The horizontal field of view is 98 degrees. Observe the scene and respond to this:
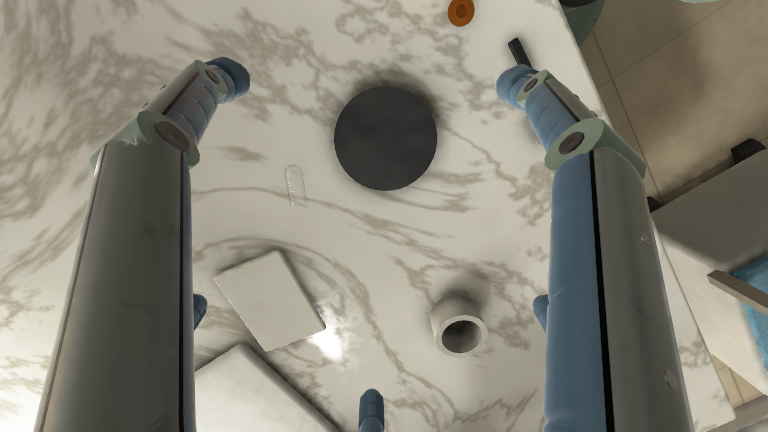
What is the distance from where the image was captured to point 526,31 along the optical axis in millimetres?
461

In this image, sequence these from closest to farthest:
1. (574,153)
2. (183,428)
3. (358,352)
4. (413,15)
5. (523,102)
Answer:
(183,428) < (574,153) < (523,102) < (413,15) < (358,352)

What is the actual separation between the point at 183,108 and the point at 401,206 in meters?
0.47

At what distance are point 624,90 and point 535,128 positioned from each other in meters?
1.61

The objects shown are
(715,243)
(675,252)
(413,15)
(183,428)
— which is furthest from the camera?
(675,252)

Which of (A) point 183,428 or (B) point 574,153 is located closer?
(A) point 183,428

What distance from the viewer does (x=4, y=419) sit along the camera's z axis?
0.68 metres

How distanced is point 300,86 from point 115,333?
0.49 m

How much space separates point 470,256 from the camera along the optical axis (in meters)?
0.58

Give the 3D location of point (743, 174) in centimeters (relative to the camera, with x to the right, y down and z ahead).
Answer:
(141.1, -16.3, 130.9)

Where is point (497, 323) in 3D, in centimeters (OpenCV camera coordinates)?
(21.6, 20.5, 63.5)

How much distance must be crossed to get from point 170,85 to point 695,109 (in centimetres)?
188.4

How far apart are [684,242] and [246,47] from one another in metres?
1.54

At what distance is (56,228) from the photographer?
21.24 inches

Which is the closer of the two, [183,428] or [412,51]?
[183,428]

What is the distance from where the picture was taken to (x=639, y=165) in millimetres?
67

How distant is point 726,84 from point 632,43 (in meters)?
0.45

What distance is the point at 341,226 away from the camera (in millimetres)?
555

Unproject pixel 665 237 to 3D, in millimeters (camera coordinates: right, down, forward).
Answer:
(1096, 84, 1298)

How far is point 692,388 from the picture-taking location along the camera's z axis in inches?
28.05

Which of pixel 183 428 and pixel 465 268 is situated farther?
pixel 465 268

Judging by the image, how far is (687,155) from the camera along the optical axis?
1.43m

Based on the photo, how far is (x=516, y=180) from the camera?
1.760ft
